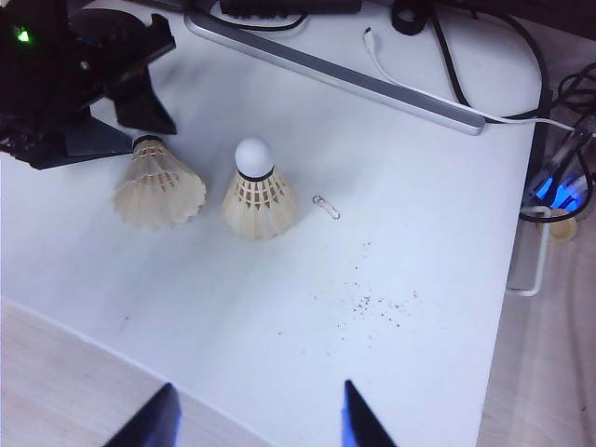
<question>how far is it the point at [195, 368] to the point at [7, 334]
[centimetres]</question>
<answer>18.2 centimeters</answer>
<question>Range to the point at [490, 350], in centimetres?</question>
<answer>30.8 centimeters</answer>
<question>How far is it from the point at [532, 20] over to the point at [490, 350], in centimetres?</question>
<answer>26.1 centimeters</answer>
